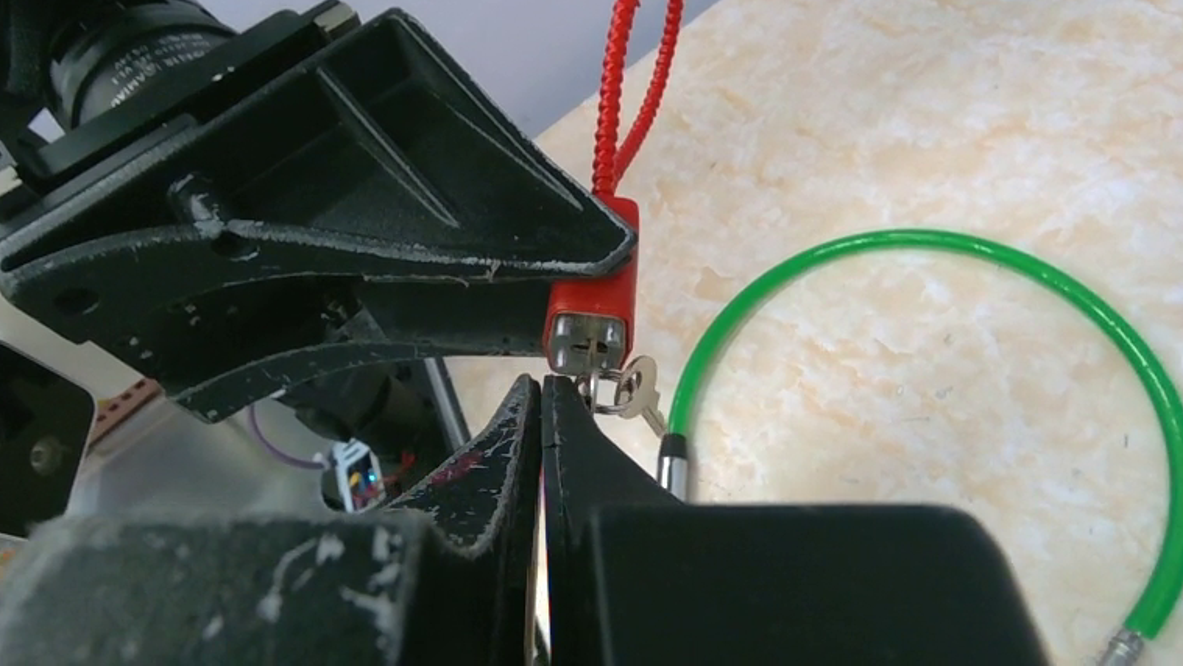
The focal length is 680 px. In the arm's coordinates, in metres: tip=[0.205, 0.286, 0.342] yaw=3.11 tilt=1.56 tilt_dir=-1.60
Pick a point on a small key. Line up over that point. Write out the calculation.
Small key: at (635, 392)
Where the gripper would land: (809, 664)
Offset right in the image ≈ 0.014 m, after correcting for the viewing angle (in raw pixels, the point is left of the landing spot)
Offset up in the image ≈ 0.006 m
Image right, in the arm's axes = (cos(yaw), sin(yaw)) = (cos(3.11), sin(3.11)) = (-1.000, 0.032)
Image up, in the arm's axes = (-sin(yaw), cos(yaw)) = (-0.032, -1.000)
Move = offset right × image right + offset up × image up = 0.014 × (-1.000, 0.032) + 0.006 × (-0.032, -1.000) = (-0.014, -0.006) m
New position = tip + move = (0.205, 0.286) + (-0.014, -0.006) = (0.191, 0.280) m
Distance to move = √((-0.014)² + (-0.006)²) = 0.015 m
Lined up before the move (within 0.02 m)? 0.015 < 0.02, so yes
